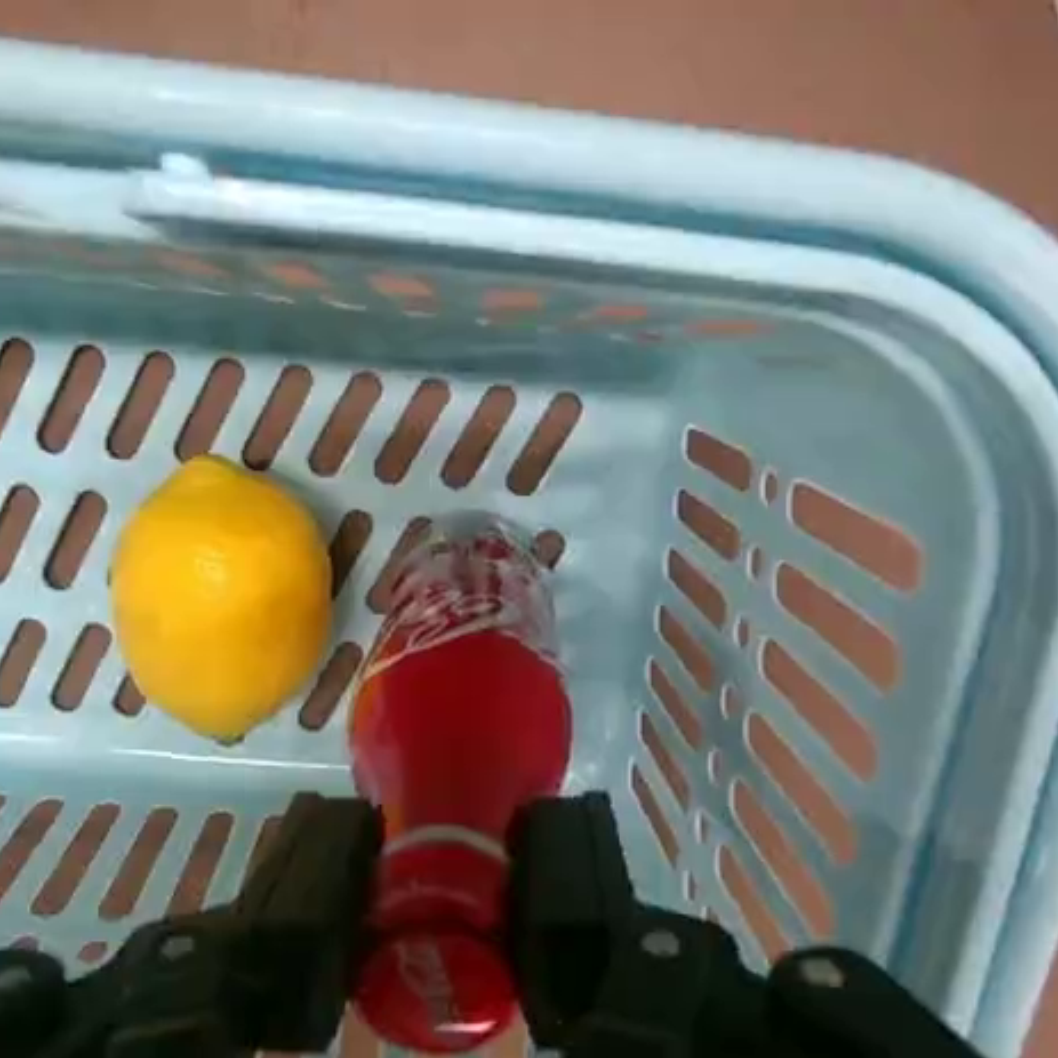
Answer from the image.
Question: If x were measured leftward from the right edge, which of the basket at (x=816, y=423) and the image centre would have the higher x, the centre or the object?
Answer: the centre

Question: If only the left half of the picture were blacked out, would the yellow fruit at (x=218, y=583) be mostly blacked out too?
Answer: yes

